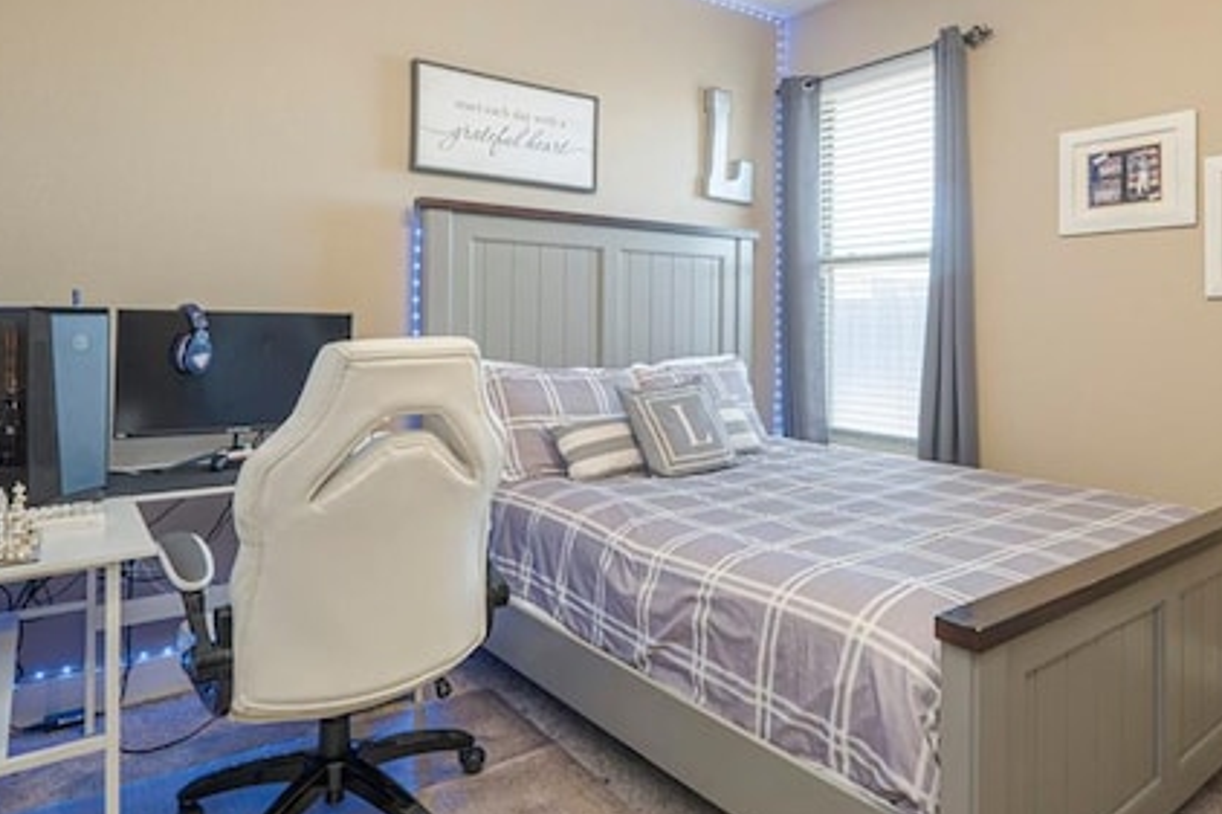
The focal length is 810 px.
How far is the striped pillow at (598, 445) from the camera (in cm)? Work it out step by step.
Endpoints: (555, 449), (639, 449)
Actual size: about 30.0 cm
Size in pixels = 639 - 555 = 84 px
Distance from the camera = focal length * actual size / size in pixels = 810 * 30.0 / 84 = 289.3 cm
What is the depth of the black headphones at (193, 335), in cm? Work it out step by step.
Endpoints: (193, 303), (193, 376)
Actual size: about 23.1 cm
Size in pixels = 376 - 303 = 73 px
Distance from the camera = focal length * actual size / size in pixels = 810 * 23.1 / 73 = 256.3 cm
